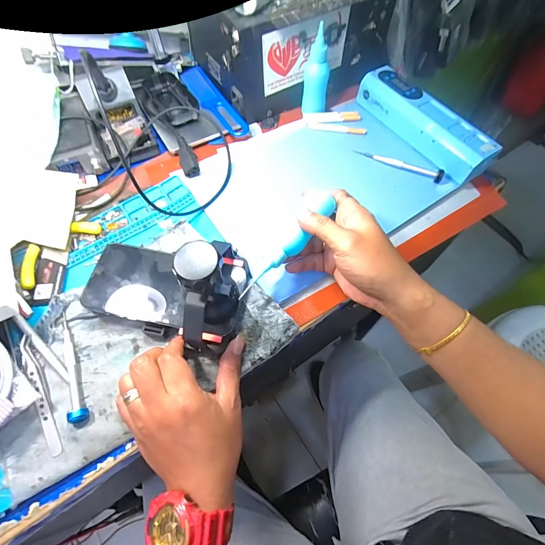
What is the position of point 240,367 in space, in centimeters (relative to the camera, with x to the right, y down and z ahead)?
(-3.2, 9.7, 32.7)

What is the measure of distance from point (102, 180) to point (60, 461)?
1.097ft

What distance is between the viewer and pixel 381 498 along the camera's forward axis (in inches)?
18.19

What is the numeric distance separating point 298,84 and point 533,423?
1.598ft

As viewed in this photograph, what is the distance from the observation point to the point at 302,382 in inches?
41.62

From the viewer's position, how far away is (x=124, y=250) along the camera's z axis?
35.4 centimetres

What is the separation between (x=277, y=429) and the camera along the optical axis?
3.412 ft

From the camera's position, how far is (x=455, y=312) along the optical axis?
0.959 ft

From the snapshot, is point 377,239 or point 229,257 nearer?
point 377,239

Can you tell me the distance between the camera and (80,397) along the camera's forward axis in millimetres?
307

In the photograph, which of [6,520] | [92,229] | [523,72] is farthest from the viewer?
[523,72]

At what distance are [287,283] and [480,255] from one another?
1270 millimetres

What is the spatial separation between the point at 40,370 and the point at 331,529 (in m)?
0.493

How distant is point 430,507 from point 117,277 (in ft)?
1.606

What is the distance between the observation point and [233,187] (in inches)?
16.75

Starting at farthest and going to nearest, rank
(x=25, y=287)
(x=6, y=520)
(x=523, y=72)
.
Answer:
(x=523, y=72), (x=25, y=287), (x=6, y=520)

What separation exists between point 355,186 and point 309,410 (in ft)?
2.684

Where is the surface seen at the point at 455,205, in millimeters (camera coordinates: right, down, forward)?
(249, -92, 437)

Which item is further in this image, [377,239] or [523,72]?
[523,72]

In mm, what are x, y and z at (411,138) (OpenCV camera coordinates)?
(195, -188, 451)

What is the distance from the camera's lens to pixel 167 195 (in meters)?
0.418

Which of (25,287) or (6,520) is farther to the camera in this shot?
(25,287)

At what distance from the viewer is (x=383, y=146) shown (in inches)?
18.05
